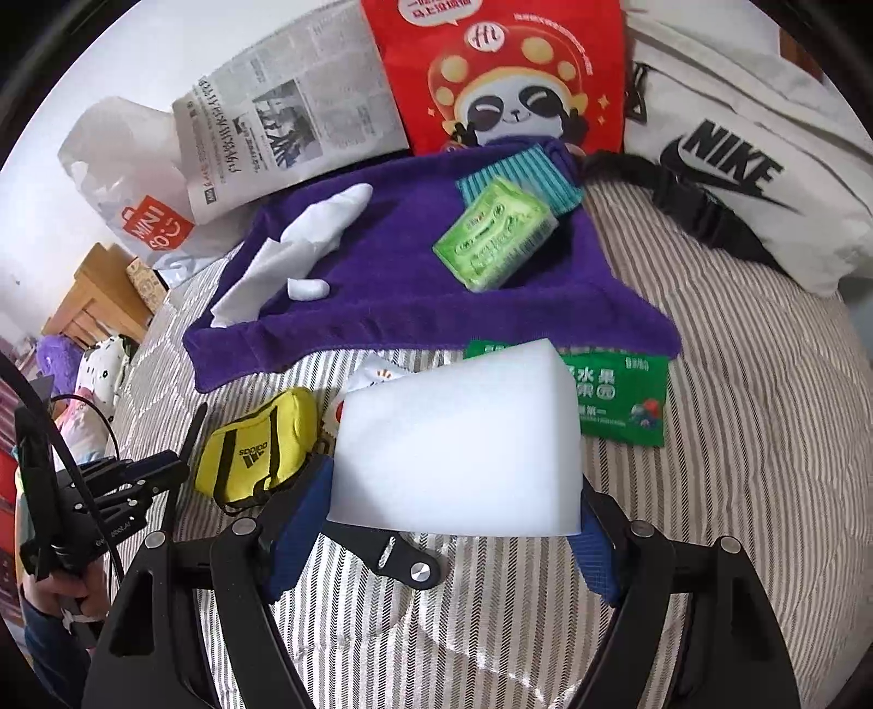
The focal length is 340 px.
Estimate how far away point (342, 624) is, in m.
0.143
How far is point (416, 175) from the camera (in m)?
0.304
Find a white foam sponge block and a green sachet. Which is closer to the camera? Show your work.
White foam sponge block: at (458, 436), depth ≈ 9.2 cm
Green sachet: at (622, 403), depth ≈ 16.6 cm
Comparison: 9.2 < 16.6
Answer: white foam sponge block
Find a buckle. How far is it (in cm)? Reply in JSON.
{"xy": [398, 556], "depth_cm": 15.8}
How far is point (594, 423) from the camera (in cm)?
16.6
